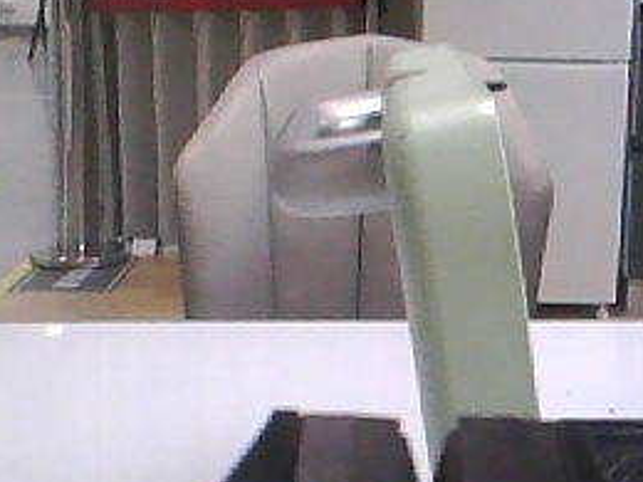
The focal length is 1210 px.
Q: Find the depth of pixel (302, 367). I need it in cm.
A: Around 85.8 centimeters.
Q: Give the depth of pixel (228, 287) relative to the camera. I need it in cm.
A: 161.8 centimeters from the camera.
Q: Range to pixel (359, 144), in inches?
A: Around 14.5 inches.
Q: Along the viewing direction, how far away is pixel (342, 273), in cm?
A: Close to 168.5 centimeters.
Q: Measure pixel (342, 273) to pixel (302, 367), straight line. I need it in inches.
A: That's roughly 32.7 inches.
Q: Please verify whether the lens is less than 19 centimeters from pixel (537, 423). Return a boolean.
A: true
